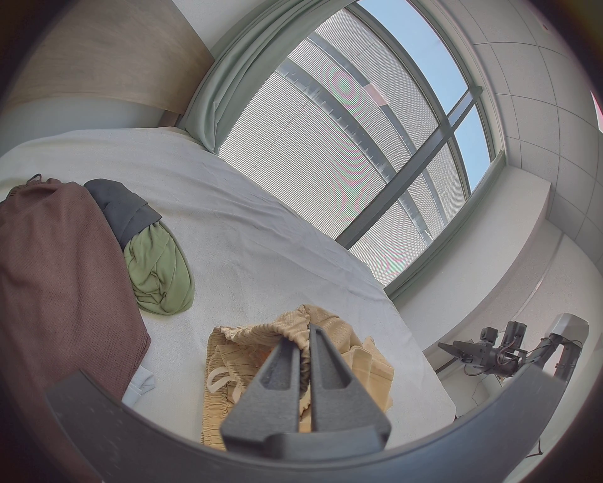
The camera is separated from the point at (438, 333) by 128cm.
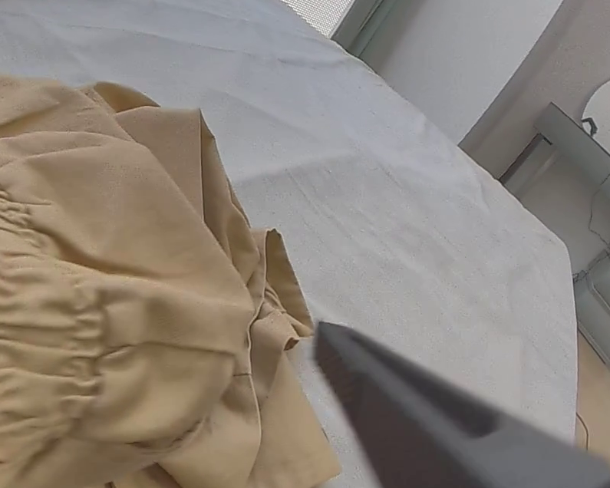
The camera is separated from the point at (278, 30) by 100cm.
